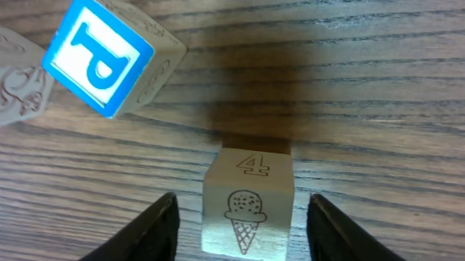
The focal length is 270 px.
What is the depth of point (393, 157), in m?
0.109
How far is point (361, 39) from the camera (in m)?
0.101
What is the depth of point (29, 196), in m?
0.140
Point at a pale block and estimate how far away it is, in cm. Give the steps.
Position in the image: (248, 185)
Endpoints: (203, 199), (292, 209)
Size in the image = √((292 - 203)² + (209 - 199)²) = 90 px
Real size ≈ 2.9 cm
Distance = focal length × real size / size in the image = 270 × 2.9 / 90 = 8.7 cm
